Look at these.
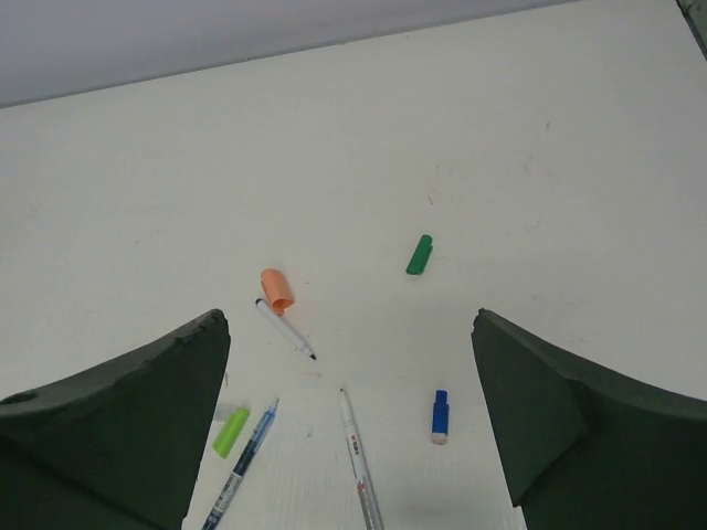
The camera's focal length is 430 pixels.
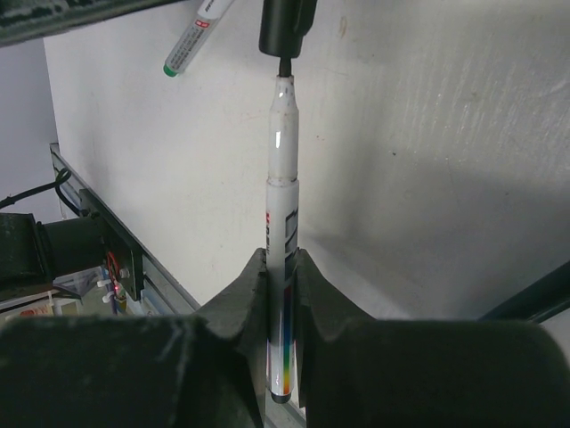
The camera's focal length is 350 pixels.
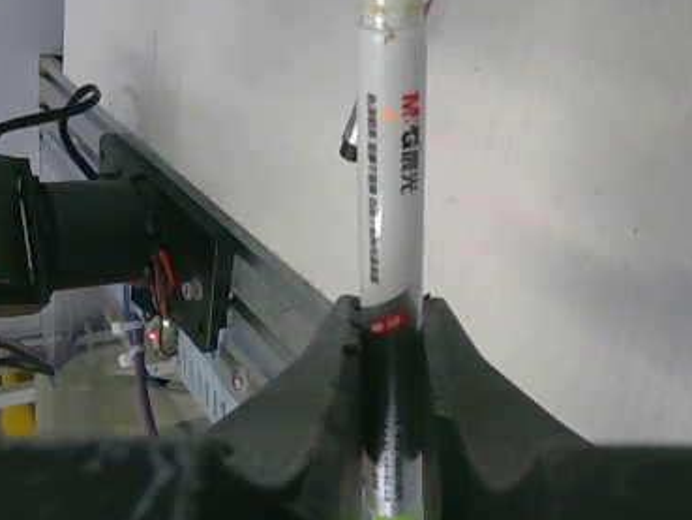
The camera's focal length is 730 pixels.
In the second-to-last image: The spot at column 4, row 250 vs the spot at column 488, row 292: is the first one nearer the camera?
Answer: no
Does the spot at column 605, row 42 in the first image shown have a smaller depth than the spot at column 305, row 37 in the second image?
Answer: no
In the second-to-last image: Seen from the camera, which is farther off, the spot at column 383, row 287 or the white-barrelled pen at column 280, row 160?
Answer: the spot at column 383, row 287
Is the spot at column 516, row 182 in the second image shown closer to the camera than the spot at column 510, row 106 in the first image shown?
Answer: yes
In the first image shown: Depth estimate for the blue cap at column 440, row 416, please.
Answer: around 33.0 cm
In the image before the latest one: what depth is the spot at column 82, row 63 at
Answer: around 37.4 cm
